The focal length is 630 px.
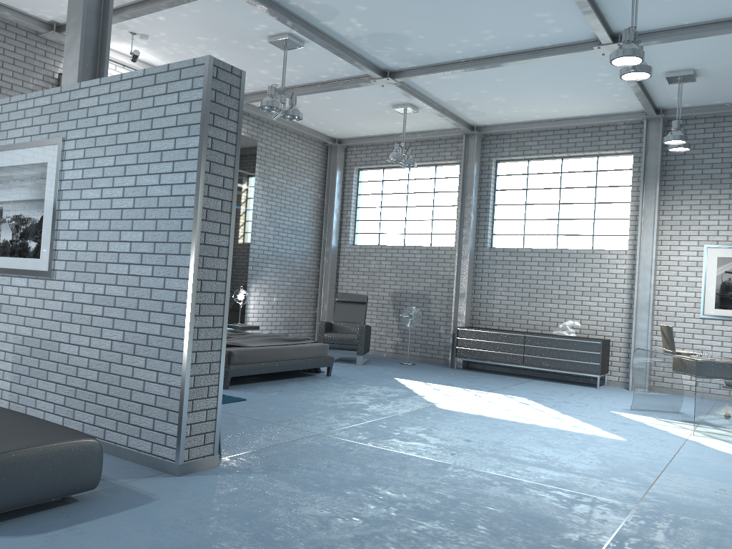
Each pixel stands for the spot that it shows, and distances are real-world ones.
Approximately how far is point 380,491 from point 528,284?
6.98 metres

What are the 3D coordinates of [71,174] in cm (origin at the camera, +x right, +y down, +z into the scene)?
(-209, -71, 450)

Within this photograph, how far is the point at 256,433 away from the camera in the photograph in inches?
193

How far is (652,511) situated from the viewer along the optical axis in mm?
3656

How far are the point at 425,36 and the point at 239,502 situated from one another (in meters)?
5.46

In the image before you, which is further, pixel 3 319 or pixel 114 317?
pixel 3 319

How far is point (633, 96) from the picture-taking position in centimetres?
849

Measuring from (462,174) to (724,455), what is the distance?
20.7 ft

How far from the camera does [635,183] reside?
30.6ft

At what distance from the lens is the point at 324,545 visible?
2865mm

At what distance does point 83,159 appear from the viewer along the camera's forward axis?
4.43 m

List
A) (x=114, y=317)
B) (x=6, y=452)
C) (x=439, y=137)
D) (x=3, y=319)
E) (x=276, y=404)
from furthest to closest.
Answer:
(x=439, y=137), (x=276, y=404), (x=3, y=319), (x=114, y=317), (x=6, y=452)

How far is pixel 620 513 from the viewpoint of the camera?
141 inches

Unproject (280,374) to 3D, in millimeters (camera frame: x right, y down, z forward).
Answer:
(-1104, 1298, 8192)

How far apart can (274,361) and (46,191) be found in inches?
138

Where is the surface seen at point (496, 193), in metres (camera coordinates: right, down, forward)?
(2.20, -1.37, 10.69)

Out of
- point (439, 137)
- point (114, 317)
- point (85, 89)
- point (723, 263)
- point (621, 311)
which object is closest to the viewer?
point (114, 317)

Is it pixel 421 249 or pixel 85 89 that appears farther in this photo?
pixel 421 249

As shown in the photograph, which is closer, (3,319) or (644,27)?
(3,319)

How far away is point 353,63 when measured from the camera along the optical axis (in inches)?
301

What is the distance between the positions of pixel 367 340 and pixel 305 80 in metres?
4.10

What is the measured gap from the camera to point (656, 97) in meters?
8.49

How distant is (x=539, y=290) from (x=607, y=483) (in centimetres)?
606
